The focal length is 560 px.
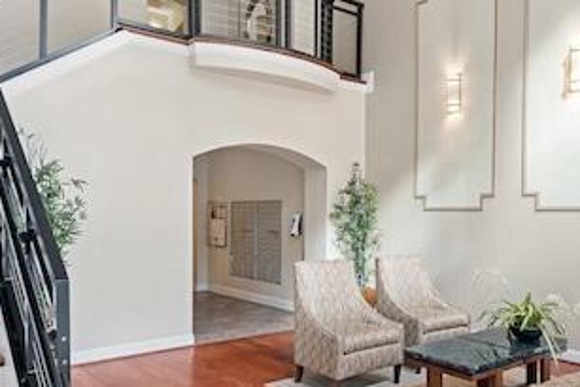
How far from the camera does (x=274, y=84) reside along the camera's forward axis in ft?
20.9

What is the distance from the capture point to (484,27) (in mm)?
5746

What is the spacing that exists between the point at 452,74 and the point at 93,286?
426 cm

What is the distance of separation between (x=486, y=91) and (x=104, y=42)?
376 cm

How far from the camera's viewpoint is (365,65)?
7.30m

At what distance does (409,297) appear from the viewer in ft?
16.9

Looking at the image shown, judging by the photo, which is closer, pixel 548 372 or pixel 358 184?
pixel 548 372

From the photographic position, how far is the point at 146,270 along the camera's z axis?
5.50 metres

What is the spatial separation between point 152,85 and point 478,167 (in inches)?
134

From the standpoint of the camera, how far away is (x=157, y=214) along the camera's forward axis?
557cm

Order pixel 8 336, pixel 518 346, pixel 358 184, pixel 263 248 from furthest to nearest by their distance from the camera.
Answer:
1. pixel 263 248
2. pixel 358 184
3. pixel 518 346
4. pixel 8 336

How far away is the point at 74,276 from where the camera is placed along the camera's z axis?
5120mm

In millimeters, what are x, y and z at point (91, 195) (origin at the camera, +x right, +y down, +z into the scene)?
(-1753, 30, 5223)

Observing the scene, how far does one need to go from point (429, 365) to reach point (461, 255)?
8.64 ft

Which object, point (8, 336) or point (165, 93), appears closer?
point (8, 336)

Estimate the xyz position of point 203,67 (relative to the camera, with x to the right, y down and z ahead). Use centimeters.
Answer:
(-84, -126, 577)

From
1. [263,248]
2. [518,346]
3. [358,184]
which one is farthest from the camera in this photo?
[263,248]

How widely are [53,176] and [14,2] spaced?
271cm

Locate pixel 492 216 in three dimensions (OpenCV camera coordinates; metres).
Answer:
(2.11, 0.24, 5.58)

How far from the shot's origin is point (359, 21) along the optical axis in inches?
290

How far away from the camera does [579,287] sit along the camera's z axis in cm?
475

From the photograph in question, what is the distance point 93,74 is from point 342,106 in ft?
9.87
